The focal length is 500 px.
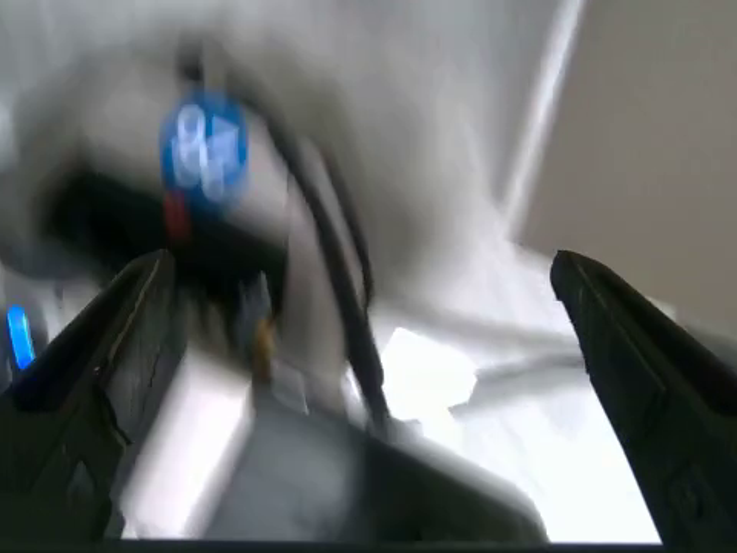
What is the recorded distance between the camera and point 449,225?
0.774 meters

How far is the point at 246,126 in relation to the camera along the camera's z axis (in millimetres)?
511

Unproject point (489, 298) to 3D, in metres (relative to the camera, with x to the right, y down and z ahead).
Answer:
(0.182, 0.034, 0.788)

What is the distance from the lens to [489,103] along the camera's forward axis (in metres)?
0.736

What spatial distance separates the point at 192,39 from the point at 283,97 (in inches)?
6.33

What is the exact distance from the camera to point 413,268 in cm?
78.9

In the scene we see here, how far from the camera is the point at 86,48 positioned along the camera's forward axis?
0.743 meters

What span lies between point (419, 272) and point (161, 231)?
1.301 ft

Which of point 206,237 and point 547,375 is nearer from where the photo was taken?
point 206,237

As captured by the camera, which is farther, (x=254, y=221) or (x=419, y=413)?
(x=419, y=413)

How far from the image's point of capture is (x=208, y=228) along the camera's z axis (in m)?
0.542

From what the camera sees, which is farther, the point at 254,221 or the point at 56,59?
the point at 56,59

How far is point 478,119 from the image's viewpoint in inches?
29.15

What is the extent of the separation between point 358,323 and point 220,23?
0.501 meters

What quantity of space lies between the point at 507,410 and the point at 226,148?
589 millimetres

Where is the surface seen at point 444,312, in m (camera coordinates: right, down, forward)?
(0.117, 0.056, 0.801)

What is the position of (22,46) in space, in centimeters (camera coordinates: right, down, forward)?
(-54.4, -36.2, 74.7)

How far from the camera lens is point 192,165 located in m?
0.520

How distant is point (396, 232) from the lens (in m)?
0.778

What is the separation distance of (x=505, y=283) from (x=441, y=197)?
16.4 cm

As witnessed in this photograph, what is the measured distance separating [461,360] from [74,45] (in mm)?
778
